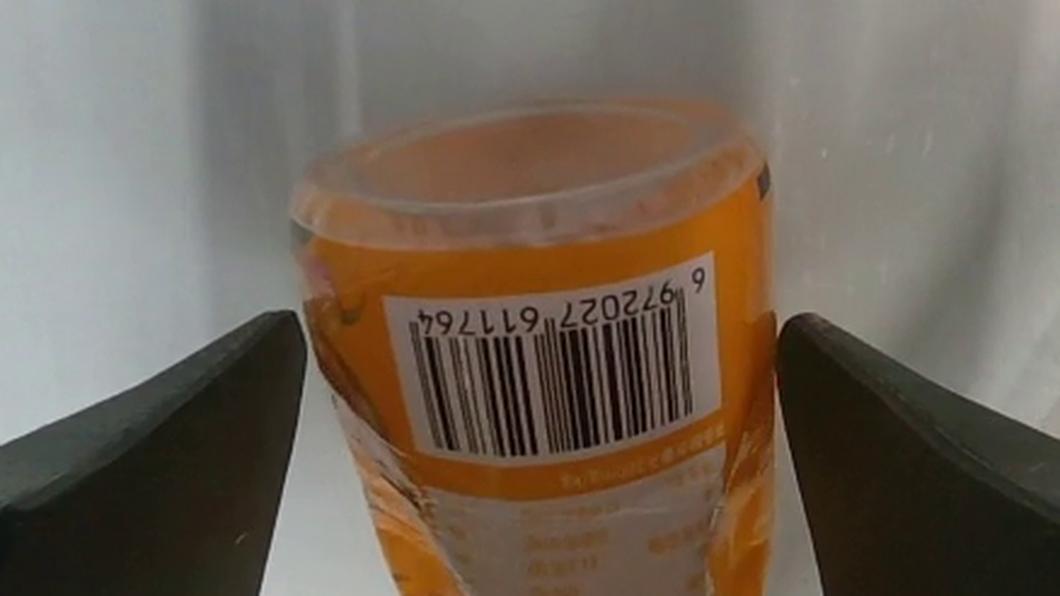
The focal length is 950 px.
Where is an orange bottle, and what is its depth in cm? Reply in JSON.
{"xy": [543, 328], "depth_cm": 10.6}
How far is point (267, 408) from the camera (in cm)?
13.2
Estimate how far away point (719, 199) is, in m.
0.11
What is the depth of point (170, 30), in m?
0.15
